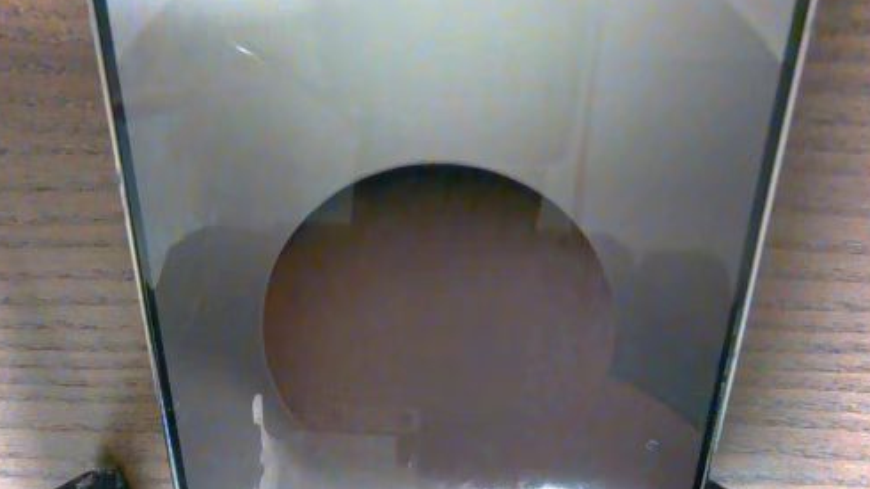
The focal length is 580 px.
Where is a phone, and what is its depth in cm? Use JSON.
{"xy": [448, 171], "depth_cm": 7.3}
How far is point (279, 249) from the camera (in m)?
0.08
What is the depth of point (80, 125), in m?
0.08
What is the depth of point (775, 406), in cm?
8.9
